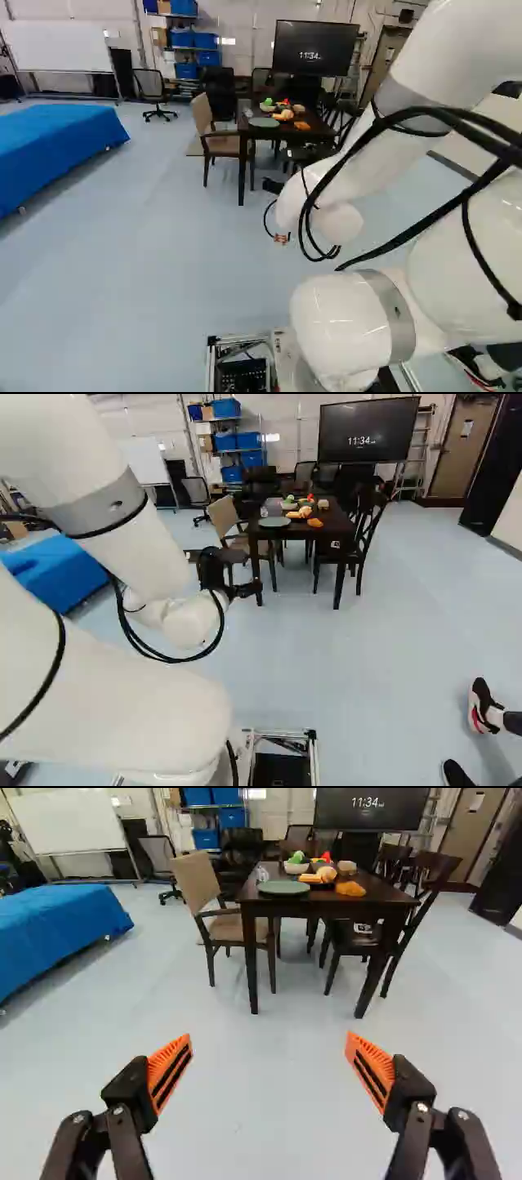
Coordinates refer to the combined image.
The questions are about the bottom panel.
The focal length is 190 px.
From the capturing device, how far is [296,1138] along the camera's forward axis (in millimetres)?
752

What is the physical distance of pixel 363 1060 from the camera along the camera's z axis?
0.15 metres

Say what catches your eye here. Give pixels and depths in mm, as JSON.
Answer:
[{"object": "pale floor", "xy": [252, 1074], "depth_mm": 943}]

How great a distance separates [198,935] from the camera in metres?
2.13

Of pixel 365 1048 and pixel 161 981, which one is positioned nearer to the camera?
pixel 365 1048

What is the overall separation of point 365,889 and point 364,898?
0.16 meters

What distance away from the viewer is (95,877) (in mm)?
4301

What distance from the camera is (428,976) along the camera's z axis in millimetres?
1552

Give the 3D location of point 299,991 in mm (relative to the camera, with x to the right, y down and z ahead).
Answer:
(219, -11, 1402)

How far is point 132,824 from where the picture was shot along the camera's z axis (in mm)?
3803

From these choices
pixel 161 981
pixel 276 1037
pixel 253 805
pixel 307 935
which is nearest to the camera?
pixel 276 1037

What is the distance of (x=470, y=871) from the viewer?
13.186 feet

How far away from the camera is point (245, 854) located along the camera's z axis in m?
3.16

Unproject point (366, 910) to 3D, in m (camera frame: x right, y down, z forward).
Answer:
(0.406, -0.341, 0.804)

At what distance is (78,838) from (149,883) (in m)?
1.40

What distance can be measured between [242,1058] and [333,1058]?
467mm

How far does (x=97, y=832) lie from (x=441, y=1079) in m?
5.92

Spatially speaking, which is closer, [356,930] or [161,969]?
[356,930]
